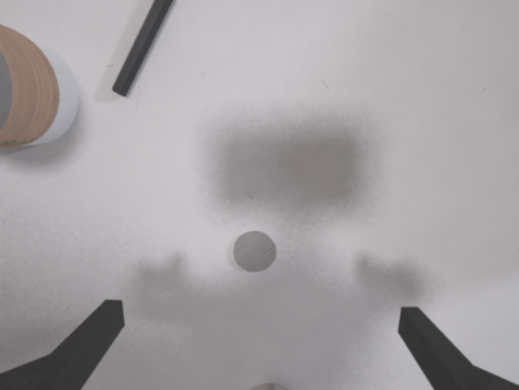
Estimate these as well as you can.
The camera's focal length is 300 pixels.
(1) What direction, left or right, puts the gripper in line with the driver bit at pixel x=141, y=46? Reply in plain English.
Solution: Aligning the TCP with the driver bit at pixel x=141, y=46 requires a shift to the left.
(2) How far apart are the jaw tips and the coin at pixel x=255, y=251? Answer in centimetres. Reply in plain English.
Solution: The Euclidean distance from the gripper fingertips to the coin at pixel x=255, y=251 is 6.8 centimetres.
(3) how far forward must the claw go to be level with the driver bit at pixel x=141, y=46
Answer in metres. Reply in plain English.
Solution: The along-axis distance from the fingertips to the driver bit at pixel x=141, y=46 works out to 0.063 metres.
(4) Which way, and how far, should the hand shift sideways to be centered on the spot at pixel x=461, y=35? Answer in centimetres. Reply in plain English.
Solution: The left/right gap between the gripper fingers and the spot at pixel x=461, y=35 measures 9.5 centimetres right.
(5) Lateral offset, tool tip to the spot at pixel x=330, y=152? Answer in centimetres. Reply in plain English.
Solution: The side offset from the fingertips to the spot at pixel x=330, y=152 works out to 3.5 centimetres right.
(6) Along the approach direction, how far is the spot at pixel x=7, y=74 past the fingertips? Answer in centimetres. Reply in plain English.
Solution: Along the gripper's pointing direction, the spot at pixel x=7, y=74 lies ahead of the fingertips by 2.4 centimetres.
